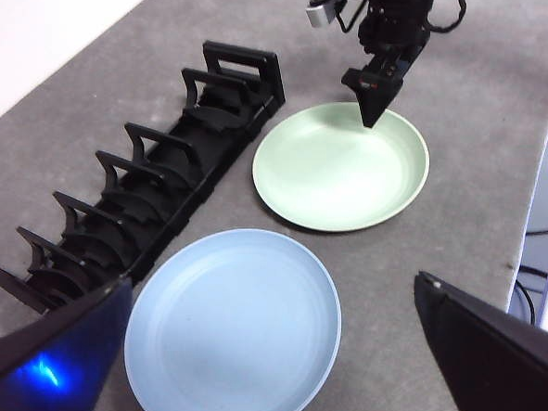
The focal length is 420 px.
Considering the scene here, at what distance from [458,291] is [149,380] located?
33.3 centimetres

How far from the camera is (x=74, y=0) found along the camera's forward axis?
29.75 inches

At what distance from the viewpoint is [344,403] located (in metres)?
0.349

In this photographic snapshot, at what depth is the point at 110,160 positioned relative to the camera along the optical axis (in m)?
0.481

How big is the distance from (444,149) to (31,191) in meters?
0.536

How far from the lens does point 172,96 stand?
654 mm

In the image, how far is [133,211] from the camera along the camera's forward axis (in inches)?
19.49

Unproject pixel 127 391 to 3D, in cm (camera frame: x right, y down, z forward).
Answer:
(-13.4, 16.9, 38.7)

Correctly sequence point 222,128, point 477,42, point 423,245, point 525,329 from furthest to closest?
point 477,42, point 222,128, point 423,245, point 525,329

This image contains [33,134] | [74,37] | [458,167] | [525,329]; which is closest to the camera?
[525,329]

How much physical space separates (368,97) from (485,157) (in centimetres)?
14.7

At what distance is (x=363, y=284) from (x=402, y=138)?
0.647ft

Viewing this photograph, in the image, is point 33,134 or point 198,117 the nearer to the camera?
point 198,117

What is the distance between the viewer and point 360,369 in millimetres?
362

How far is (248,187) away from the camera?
1.682 feet

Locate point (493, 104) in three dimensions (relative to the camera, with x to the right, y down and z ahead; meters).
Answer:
(0.272, -0.125, 0.523)

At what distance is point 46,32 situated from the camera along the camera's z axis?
0.729 metres

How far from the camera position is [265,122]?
1.897 ft

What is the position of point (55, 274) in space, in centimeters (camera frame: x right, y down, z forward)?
(-23.1, 7.2, 44.7)

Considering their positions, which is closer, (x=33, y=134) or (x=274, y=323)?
(x=274, y=323)

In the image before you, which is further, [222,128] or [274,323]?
[222,128]

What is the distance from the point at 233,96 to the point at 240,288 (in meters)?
0.286

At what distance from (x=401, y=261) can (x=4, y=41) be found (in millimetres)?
690
